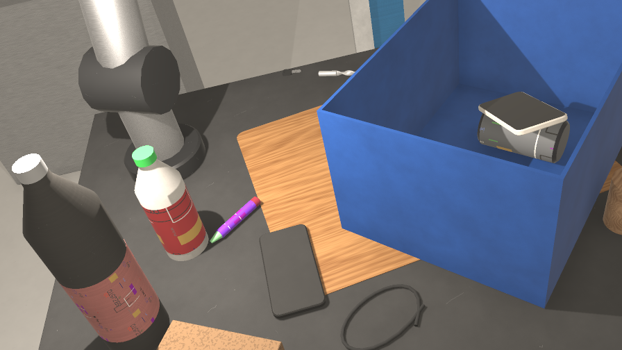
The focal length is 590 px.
The estimated distance from the bottle near (169, 206) to the can near (527, 144) is 53 cm.
Between the spot at pixel (47, 134) and the can near (527, 144), the greater distance from the camera belongs to the spot at pixel (47, 134).
The distance between the camera and the bottle near (169, 206) comes out to 82 cm.
As for the spot at pixel (26, 189) and the phone near (291, 271), the farther away is the phone near (291, 271).
From the viewpoint of this photo, the spot at pixel (556, 67) is 95 cm away.
